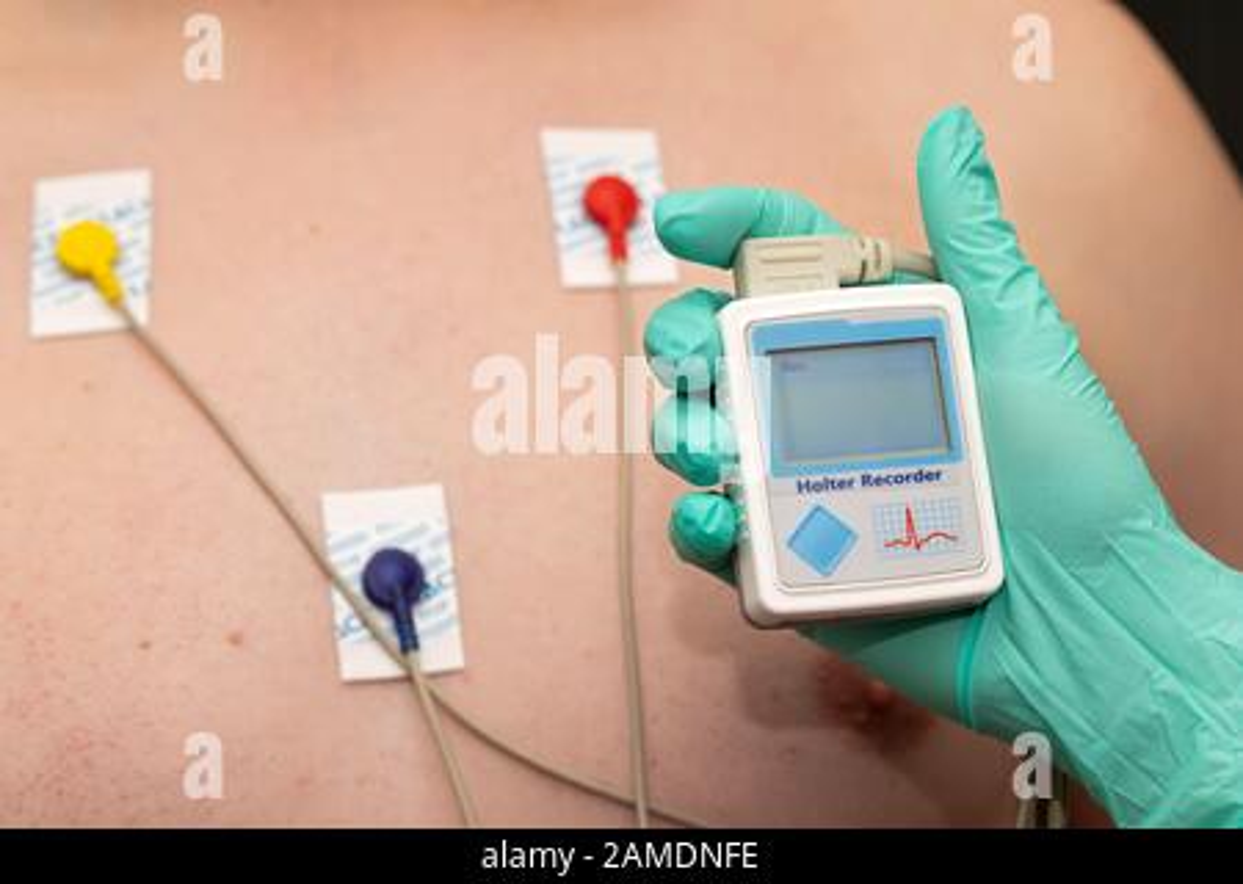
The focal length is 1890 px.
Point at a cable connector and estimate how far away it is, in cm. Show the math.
Location: (821, 263)
Edge pixels: (736, 269), (932, 261)
Apparent span = √((932 - 736)² + (269 - 261)²) = 196 px
Real span ≈ 5.3 cm
Distance = focal length × real span / apparent span = 1890 × 5.3 / 196 = 51.1 cm
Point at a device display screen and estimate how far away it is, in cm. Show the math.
Location: (857, 401)
Edge pixels: (772, 407), (943, 399)
Apparent span = √((943 - 772)² + (407 - 399)²) = 171 px
Real span ≈ 4.6 cm
Distance = focal length × real span / apparent span = 1890 × 4.6 / 171 = 50.8 cm
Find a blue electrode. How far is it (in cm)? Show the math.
Location: (396, 592)
Edge pixels: (385, 551), (412, 650)
Apparent span = √((412 - 385)² + (650 - 551)²) = 103 px
Real span ≈ 3.0 cm
Distance = focal length × real span / apparent span = 1890 × 3.0 / 103 = 55.0 cm
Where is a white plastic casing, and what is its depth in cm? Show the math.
Location: (865, 559)
Edge pixels: (821, 291), (882, 614)
Apparent span = √((882 - 821)² + (614 - 291)²) = 329 px
Real span ≈ 8.7 cm
Distance = focal length × real span / apparent span = 1890 × 8.7 / 329 = 50.0 cm
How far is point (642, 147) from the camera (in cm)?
62.2
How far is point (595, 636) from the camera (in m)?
0.571
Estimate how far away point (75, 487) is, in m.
0.558
